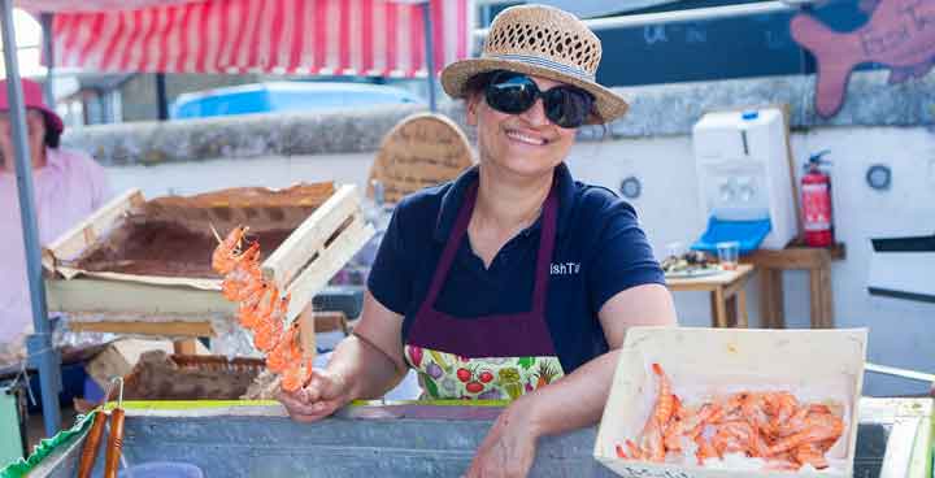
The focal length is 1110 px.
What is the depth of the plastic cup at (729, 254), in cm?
522.3
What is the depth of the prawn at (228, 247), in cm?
175.1
